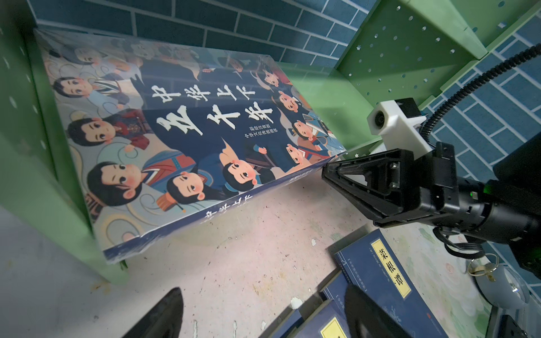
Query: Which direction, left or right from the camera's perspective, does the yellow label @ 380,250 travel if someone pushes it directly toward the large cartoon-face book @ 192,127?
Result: left
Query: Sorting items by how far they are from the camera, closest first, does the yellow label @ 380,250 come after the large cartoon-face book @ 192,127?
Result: yes
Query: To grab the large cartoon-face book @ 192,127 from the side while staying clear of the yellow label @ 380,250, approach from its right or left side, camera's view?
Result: left
